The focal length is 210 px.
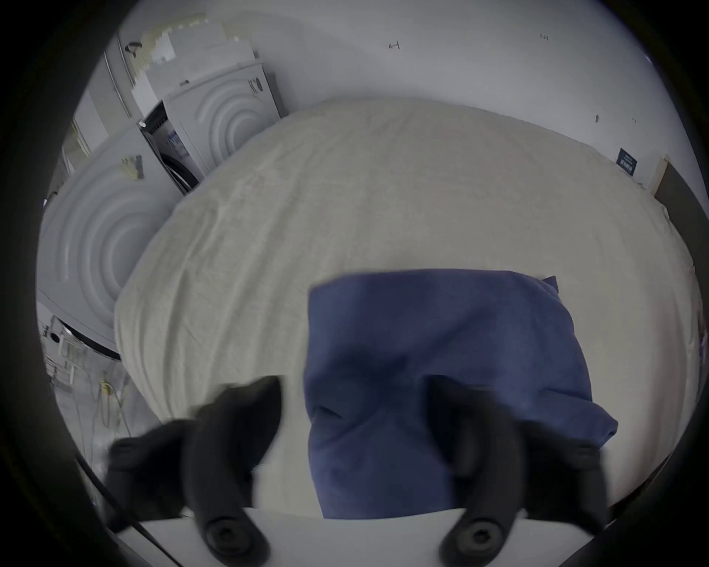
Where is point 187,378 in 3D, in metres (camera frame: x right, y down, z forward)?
(-0.202, 0.114, 0.181)

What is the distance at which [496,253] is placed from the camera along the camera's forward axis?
0.661 feet

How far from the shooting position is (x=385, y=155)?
1.088ft

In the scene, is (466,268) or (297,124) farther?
(297,124)

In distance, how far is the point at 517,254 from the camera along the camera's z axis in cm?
19.6

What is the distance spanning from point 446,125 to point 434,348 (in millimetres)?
544

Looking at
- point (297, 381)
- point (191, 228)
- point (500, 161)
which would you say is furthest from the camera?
point (191, 228)

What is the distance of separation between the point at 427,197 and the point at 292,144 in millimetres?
394

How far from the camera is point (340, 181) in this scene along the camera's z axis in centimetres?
30.4

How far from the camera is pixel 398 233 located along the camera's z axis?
23.4 centimetres

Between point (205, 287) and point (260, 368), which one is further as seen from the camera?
point (205, 287)

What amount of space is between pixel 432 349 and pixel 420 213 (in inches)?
6.65

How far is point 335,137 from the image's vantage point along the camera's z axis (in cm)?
41.6

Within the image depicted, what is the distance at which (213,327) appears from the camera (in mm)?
208

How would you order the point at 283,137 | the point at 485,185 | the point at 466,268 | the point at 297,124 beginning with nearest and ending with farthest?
the point at 466,268 < the point at 485,185 < the point at 283,137 < the point at 297,124

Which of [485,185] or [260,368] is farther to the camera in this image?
[485,185]

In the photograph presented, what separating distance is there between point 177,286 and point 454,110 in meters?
0.892

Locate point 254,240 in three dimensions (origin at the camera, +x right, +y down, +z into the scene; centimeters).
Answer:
(-14.1, -6.2, 26.9)

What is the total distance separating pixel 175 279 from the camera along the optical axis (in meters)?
0.267

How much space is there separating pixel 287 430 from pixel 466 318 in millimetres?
183

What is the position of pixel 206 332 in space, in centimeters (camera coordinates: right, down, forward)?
(-17.8, 5.8, 20.6)

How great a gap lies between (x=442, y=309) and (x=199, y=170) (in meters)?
0.852

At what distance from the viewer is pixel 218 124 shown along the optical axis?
52.2cm
